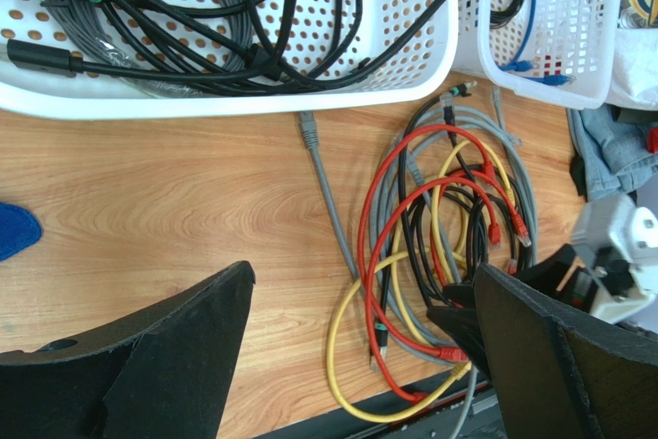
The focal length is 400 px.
Starting from the centre of the picture, which direction leads toward the blue cloth at pixel <6, 230>, left or right?

left

If the robot shifts sideways to the camera's right, does it go away from or toward the blue cloth at pixel <6, 230>?

away from

In a selfie-style mirrored version of this photo, is the basket at pixel <3, 92> on the right side?

yes

